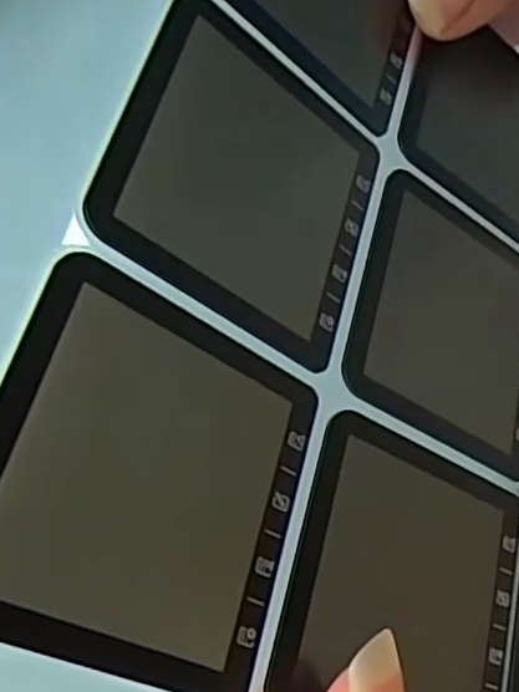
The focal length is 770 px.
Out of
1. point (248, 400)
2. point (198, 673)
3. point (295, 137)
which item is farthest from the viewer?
point (295, 137)

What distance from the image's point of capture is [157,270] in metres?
0.128

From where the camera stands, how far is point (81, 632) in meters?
0.102

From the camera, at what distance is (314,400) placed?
138 millimetres

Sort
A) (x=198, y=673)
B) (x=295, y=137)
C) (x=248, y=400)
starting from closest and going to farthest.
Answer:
(x=198, y=673)
(x=248, y=400)
(x=295, y=137)

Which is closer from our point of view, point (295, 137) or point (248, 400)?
point (248, 400)

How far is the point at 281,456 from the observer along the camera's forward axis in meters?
0.132

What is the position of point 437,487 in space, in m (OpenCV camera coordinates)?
(0.035, 0.028, 0.147)

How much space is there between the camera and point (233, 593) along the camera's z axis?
4.64 inches

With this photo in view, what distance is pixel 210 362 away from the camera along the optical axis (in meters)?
0.129

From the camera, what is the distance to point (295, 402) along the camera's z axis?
0.136m

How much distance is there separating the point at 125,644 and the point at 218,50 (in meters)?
0.106

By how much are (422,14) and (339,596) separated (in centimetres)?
12.8

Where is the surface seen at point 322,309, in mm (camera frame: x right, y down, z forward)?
(12, -6, 147)

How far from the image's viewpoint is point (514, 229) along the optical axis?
18.4cm

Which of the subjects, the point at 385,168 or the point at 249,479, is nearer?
the point at 249,479

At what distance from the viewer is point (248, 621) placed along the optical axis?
118 mm

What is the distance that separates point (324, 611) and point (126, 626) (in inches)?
1.58

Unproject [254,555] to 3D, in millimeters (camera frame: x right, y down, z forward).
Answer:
(-1, 34, 122)

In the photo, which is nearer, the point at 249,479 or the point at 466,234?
the point at 249,479

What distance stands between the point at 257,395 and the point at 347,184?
5.3cm

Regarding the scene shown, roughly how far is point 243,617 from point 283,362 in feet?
0.146

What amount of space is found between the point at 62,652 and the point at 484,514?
8.7 centimetres
